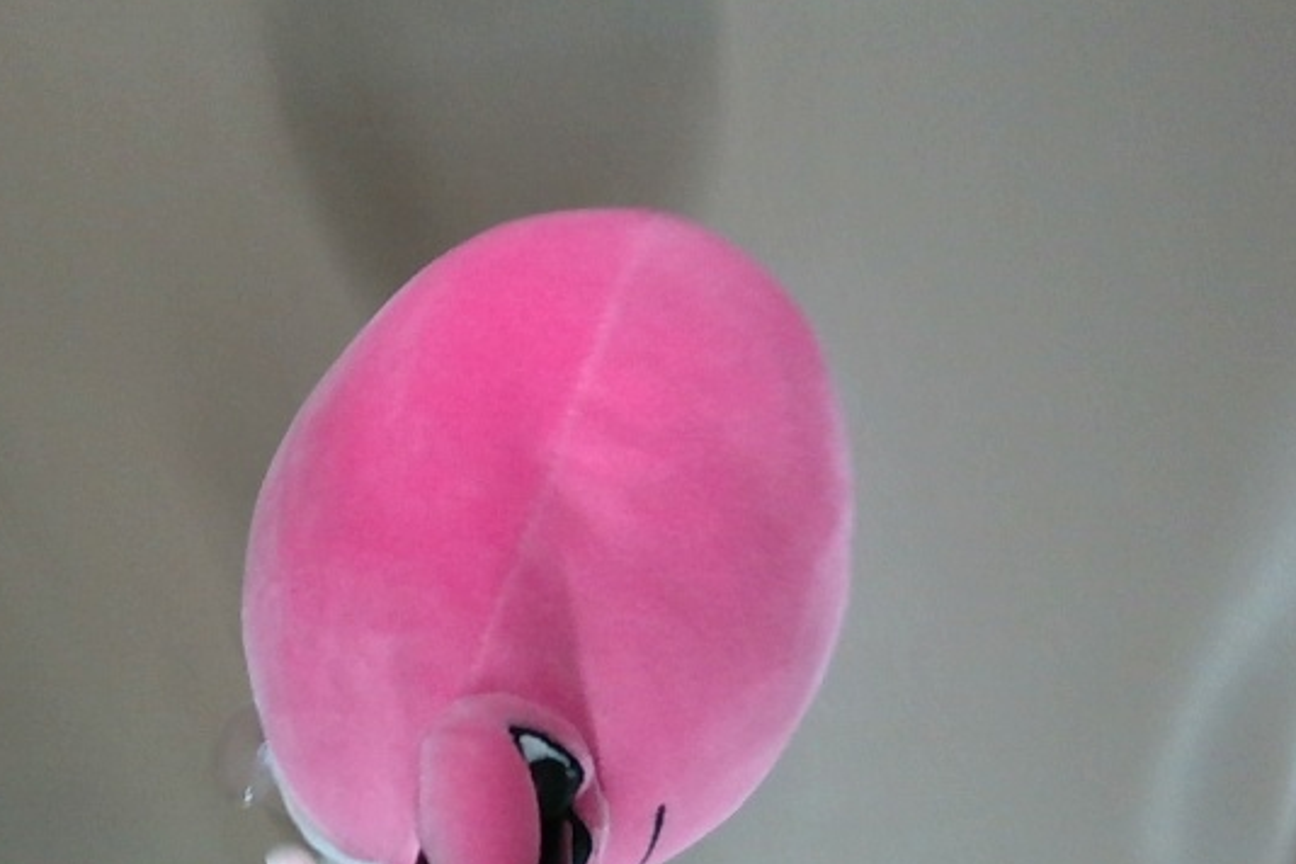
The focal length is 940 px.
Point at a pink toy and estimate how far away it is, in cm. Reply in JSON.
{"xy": [552, 525], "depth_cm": 17.9}
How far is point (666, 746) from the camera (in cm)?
17.5
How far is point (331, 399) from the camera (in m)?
0.208
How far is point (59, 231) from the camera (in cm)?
40.4
